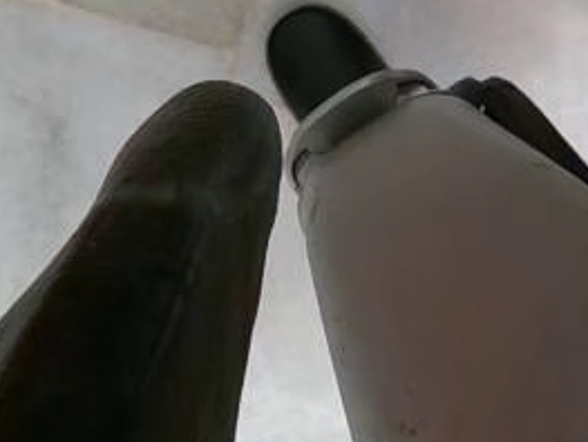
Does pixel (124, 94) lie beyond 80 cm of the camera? No.
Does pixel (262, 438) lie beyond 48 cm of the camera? Yes.
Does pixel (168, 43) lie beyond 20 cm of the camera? Yes.
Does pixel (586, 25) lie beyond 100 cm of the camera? No.
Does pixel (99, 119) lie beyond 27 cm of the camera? Yes.
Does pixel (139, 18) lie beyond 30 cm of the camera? Yes.
